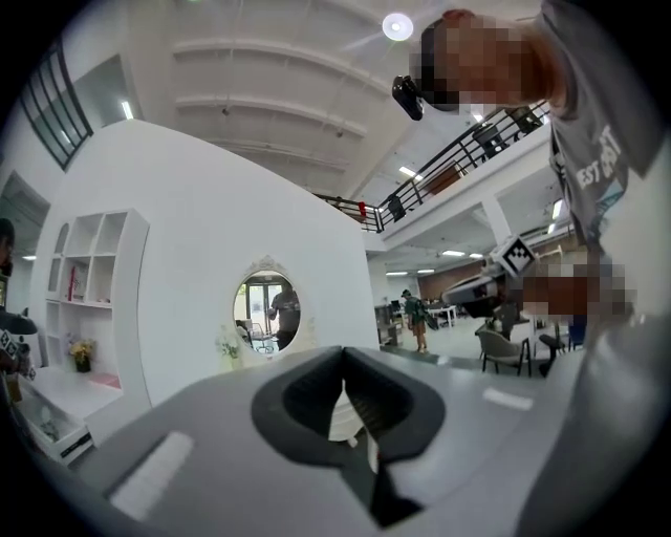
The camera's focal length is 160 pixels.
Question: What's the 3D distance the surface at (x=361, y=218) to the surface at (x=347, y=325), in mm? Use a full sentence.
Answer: The surface at (x=361, y=218) and the surface at (x=347, y=325) sit about 3726 millimetres from each other.

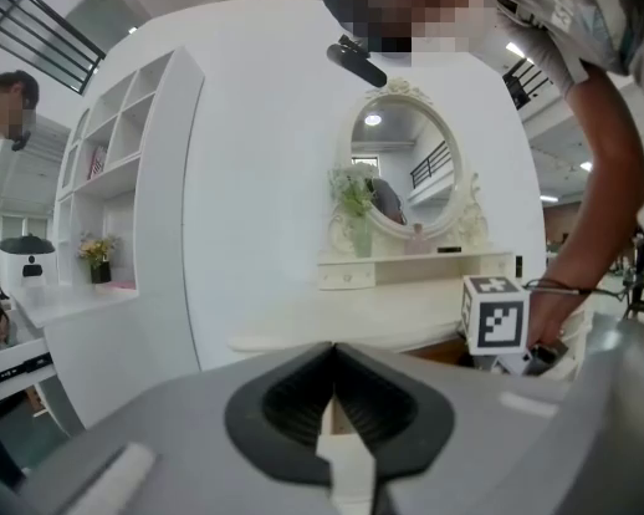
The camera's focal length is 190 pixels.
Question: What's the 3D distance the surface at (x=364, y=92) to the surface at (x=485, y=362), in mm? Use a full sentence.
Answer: The surface at (x=364, y=92) and the surface at (x=485, y=362) sit about 948 millimetres from each other.

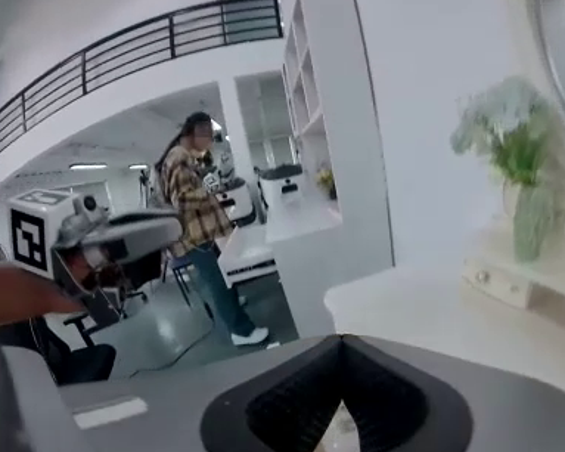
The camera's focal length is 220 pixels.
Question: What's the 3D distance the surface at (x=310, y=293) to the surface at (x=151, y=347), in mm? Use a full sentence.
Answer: The surface at (x=310, y=293) and the surface at (x=151, y=347) sit about 1667 millimetres from each other.

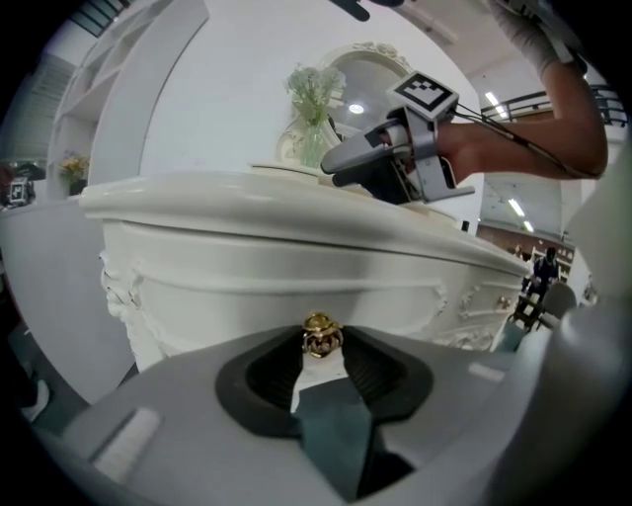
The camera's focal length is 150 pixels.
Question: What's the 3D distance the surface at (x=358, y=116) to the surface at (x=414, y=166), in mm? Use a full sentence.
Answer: The surface at (x=358, y=116) and the surface at (x=414, y=166) sit about 522 millimetres from each other.

